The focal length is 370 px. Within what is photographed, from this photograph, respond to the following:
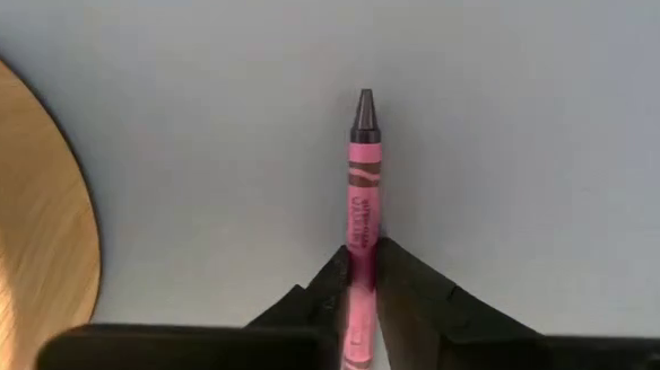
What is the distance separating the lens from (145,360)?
0.03m

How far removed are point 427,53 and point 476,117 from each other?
1.8cm

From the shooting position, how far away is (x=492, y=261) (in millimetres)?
87

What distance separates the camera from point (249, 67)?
0.276ft

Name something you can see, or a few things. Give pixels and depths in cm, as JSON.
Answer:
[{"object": "pink crayon", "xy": [361, 182], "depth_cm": 8.5}, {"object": "blue mat", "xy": [522, 123], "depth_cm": 8.2}]

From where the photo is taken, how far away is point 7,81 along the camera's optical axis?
88mm

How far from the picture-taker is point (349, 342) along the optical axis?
0.307 feet

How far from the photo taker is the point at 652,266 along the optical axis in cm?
8.8

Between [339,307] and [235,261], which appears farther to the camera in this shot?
[235,261]

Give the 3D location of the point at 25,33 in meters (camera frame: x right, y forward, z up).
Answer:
(-0.073, 0.087, 0.037)

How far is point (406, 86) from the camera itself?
0.08 metres

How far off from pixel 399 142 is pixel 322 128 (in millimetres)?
18

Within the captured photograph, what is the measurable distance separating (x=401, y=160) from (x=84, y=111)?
0.263 ft

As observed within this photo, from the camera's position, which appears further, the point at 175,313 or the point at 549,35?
the point at 175,313

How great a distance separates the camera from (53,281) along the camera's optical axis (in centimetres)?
8.9

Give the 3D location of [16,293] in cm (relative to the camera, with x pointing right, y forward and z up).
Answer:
(-7.1, 7.9, -2.5)

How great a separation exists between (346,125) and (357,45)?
0.057ft

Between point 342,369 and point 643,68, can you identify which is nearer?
point 643,68
